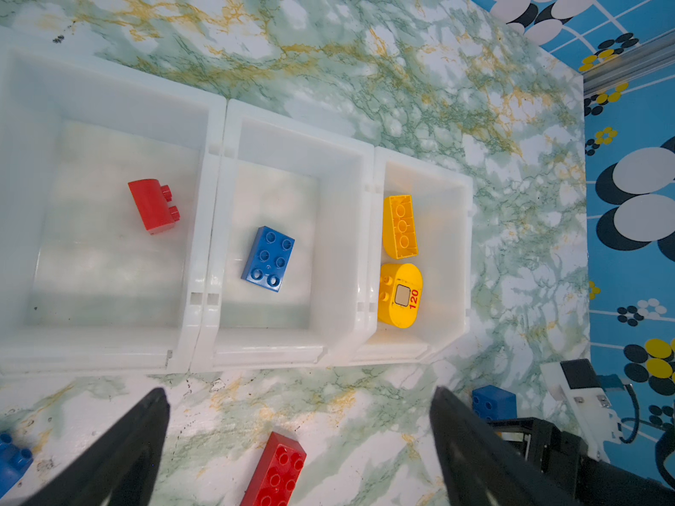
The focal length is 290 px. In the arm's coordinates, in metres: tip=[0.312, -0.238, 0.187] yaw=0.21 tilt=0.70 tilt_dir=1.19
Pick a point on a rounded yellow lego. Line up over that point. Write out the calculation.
Rounded yellow lego: pixel (401, 276)
Going straight down, the gripper lands at: (210, 320)
Offset right in the image ≈ 0.184 m
Offset up in the image ≈ 0.032 m
Image right, in the arm's axes = (cos(yaw), sin(yaw)) = (cos(0.21), sin(0.21)) = (0.978, 0.208)
Image up, in the arm's axes = (-sin(yaw), cos(yaw)) = (-0.208, 0.978)
Move = offset right × image right + offset up × image up = 0.184 × (0.978, 0.208) + 0.032 × (-0.208, 0.978) = (0.173, 0.070) m
Goal = tip + move = (0.312, -0.238) + (0.173, 0.070) = (0.485, -0.168) m
Distance to move = √(0.173² + 0.070²) = 0.187 m
Lined up before moving (within 0.02 m)? 0.187 ≥ 0.02, so no
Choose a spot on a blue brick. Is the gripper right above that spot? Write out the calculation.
Blue brick: pixel (267, 262)
Going straight down, the gripper lands at: (210, 320)
Offset right in the image ≈ 0.045 m
Offset up in the image ≈ 0.047 m
Image right, in the arm's axes = (cos(yaw), sin(yaw)) = (cos(0.21), sin(0.21)) = (0.978, 0.208)
Image up, in the arm's axes = (-sin(yaw), cos(yaw)) = (-0.208, 0.978)
Move = offset right × image right + offset up × image up = 0.045 × (0.978, 0.208) + 0.047 × (-0.208, 0.978) = (0.034, 0.055) m
Goal = tip + move = (0.312, -0.238) + (0.034, 0.055) = (0.346, -0.183) m
Distance to move = √(0.034² + 0.055²) = 0.065 m
Lined up (within 0.02 m)? 0.065 ≥ 0.02, so no
